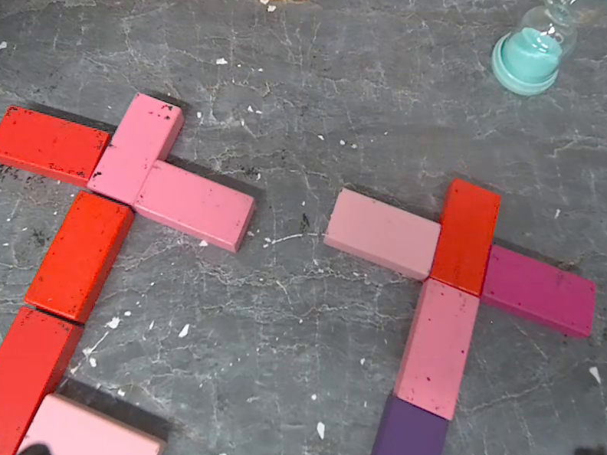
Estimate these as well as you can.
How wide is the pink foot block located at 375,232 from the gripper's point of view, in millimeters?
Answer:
31 mm
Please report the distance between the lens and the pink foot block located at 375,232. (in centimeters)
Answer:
28.5 cm
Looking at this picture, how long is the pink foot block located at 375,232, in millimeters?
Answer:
60 mm
